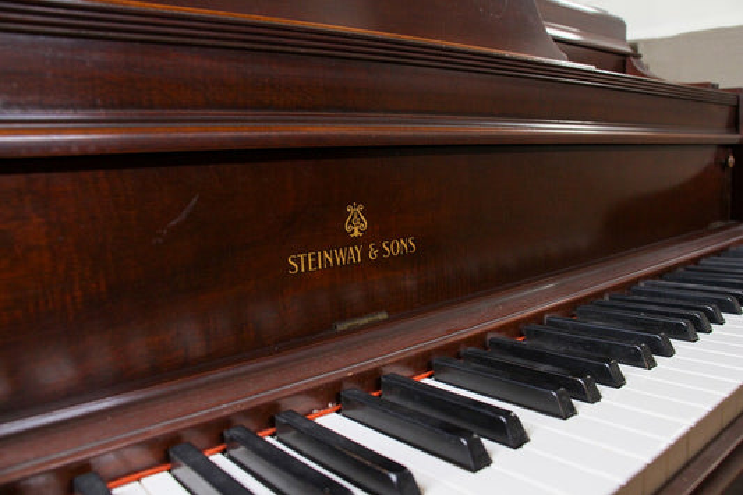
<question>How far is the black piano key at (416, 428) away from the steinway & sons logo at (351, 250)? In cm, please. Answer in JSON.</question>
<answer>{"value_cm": 12.9}</answer>
